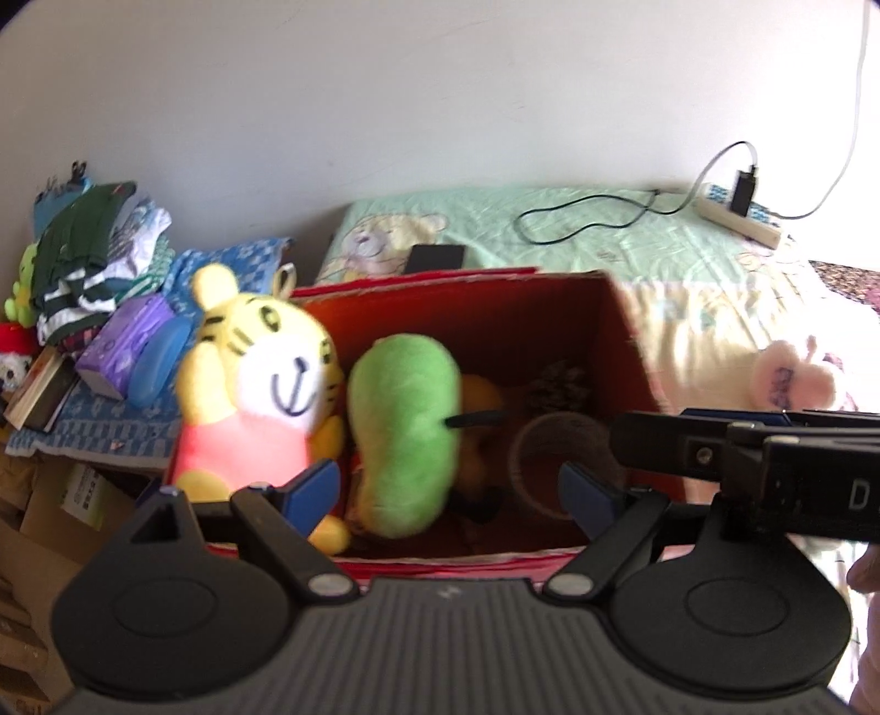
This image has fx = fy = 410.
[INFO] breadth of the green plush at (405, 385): 6.4 cm
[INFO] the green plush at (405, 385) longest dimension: 12.9 cm
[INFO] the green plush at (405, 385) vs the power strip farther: the power strip
